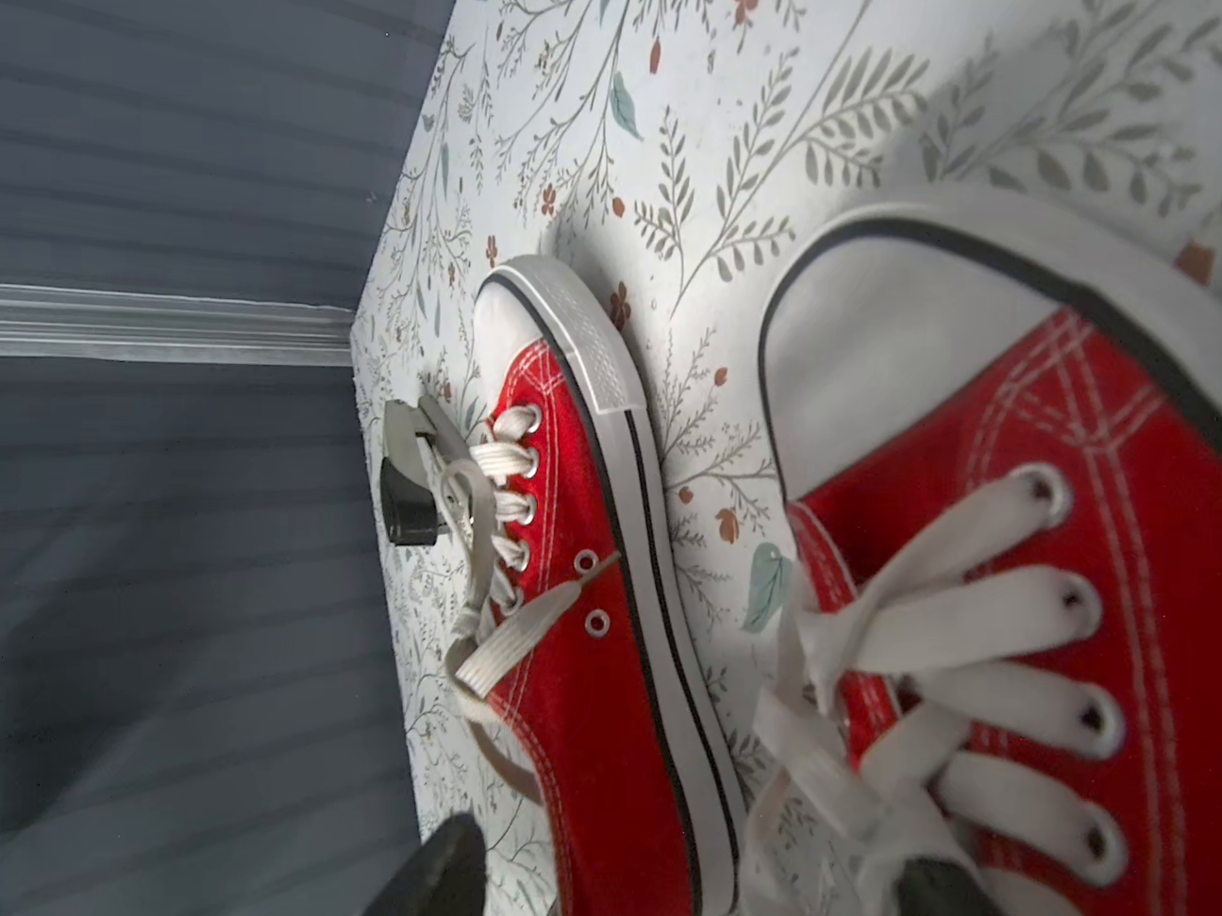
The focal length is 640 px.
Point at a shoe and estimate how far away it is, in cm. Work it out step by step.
Location: (574, 658)
Edges: (446, 657), (679, 601)
Size in pixels = √((679 − 446)² + (657 − 601)²) = 240 px
Real size ≈ 8.2 cm
Distance = focal length × real size / size in pixels = 640 × 8.2 / 240 = 21.9 cm
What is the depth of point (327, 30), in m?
0.42
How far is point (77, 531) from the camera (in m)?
0.57
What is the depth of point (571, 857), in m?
0.19
